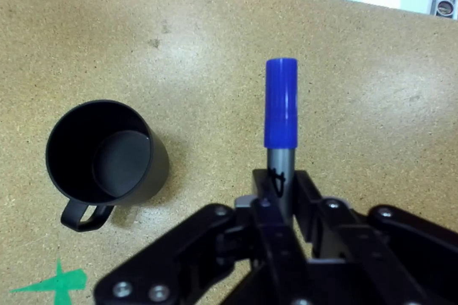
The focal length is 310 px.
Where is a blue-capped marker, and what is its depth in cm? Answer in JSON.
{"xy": [282, 67], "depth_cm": 15.9}
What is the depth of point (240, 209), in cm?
13.3
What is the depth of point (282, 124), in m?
0.16
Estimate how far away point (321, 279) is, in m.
0.09
